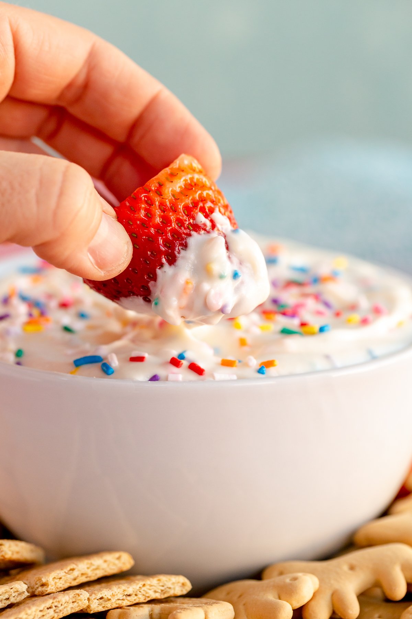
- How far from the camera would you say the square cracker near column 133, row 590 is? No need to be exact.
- The camera is 210 mm from the square cracker near column 133, row 590.
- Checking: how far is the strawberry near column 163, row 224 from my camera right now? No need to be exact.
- About 221 mm from the camera.
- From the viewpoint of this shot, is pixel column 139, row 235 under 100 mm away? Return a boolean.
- False
